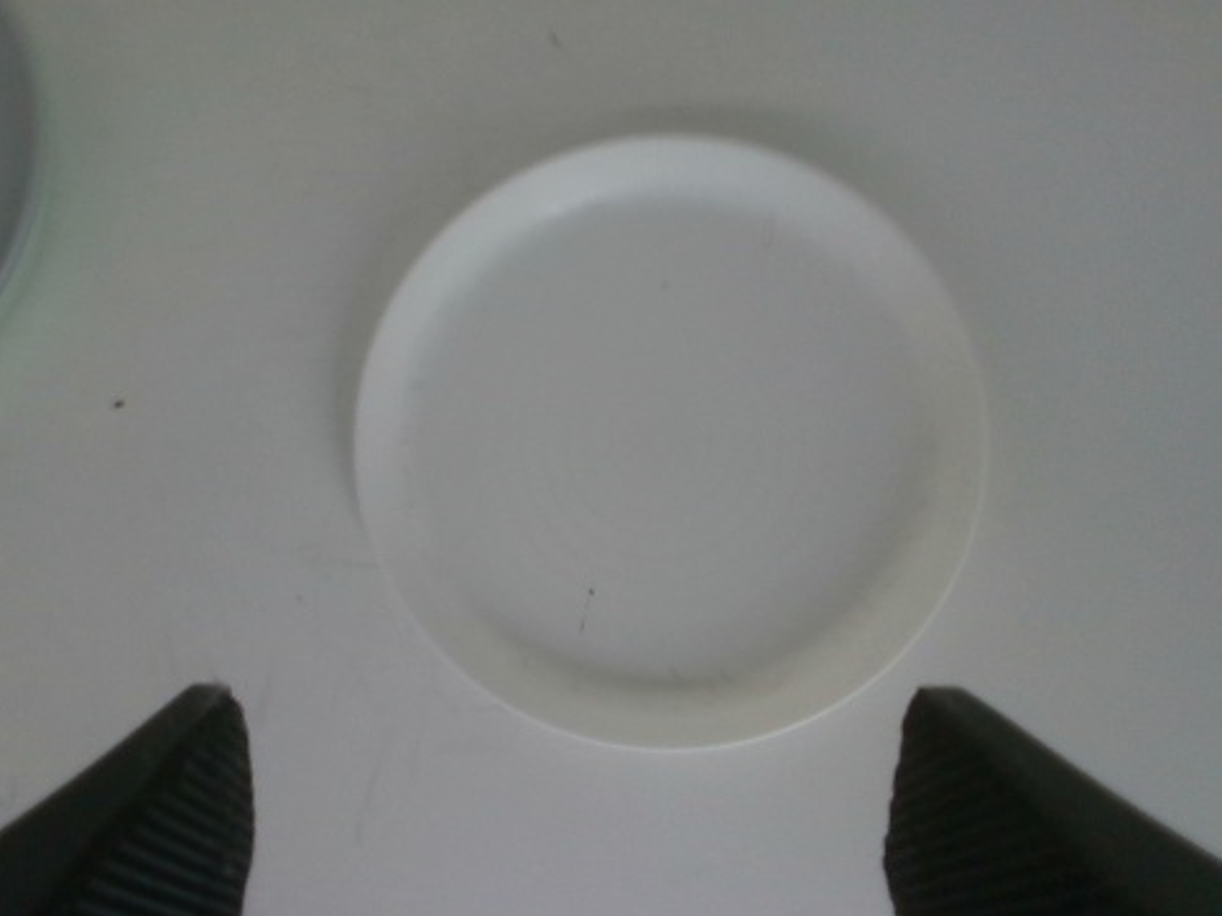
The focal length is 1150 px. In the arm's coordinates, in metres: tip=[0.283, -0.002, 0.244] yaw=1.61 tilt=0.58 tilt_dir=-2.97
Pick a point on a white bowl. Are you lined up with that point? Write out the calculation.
White bowl: at (669, 473)
Going straight down, the gripper lands at: (605, 748)
Offset right in the picture ≈ 0.021 m
Offset up in the picture ≈ 0.081 m
Picture right, in the arm's axes = (cos(yaw), sin(yaw)) = (cos(1.61), sin(1.61)) = (-0.039, 0.999)
Picture up, in the arm's axes = (-sin(yaw), cos(yaw)) = (-0.999, -0.039)
Move = offset right · picture right + offset up · picture up = 0.021 · (-0.039, 0.999) + 0.081 · (-0.999, -0.039) = (-0.082, 0.018) m
Goal = tip + move = (0.283, -0.002) + (-0.082, 0.018) = (0.201, 0.016) m
Distance to move = √((-0.082)² + 0.018²) = 0.084 m
Lined up (within 0.02 m)? 0.084 ≥ 0.02, so no
